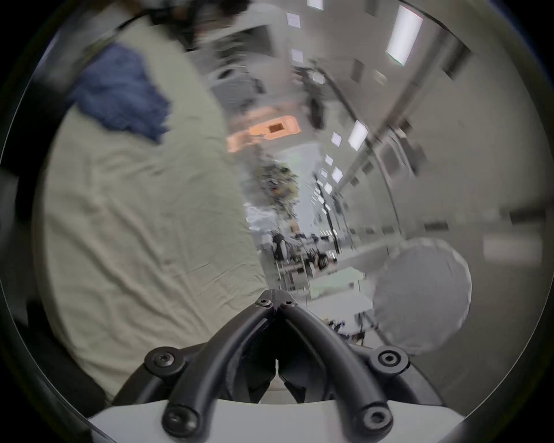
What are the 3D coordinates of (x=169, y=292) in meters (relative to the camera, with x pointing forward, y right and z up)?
(0.293, -0.240, -0.159)

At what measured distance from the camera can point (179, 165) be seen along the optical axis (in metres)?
0.387

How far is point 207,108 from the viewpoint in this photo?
60.6 centimetres

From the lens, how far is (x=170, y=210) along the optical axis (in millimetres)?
346

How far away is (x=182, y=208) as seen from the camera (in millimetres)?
394

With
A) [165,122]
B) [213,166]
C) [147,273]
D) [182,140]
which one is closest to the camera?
[147,273]

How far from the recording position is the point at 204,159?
21.46 inches

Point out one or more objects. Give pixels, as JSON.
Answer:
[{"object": "shirt", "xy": [121, 93]}]

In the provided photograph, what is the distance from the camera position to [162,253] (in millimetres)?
299

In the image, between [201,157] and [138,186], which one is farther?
[201,157]

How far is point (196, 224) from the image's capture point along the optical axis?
0.453 m

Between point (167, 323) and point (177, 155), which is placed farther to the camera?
point (177, 155)

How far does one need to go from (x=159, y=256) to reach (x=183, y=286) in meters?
0.107

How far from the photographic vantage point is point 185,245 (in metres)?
0.390

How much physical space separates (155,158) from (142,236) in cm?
18.2

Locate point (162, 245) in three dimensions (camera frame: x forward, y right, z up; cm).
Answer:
(30.2, -25.4, -5.3)

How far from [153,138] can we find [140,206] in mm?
170

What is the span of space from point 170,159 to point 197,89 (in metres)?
0.444
